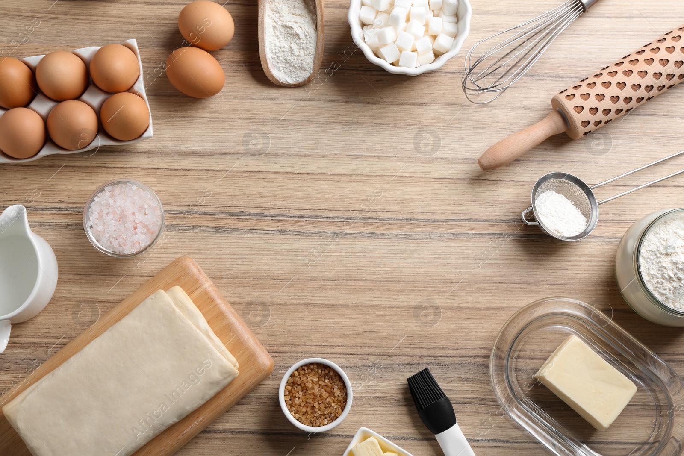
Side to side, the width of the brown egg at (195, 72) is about 46 mm.
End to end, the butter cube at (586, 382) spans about 86 mm.
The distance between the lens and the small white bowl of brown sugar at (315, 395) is 487 mm.
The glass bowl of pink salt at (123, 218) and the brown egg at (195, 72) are 156 mm apart.
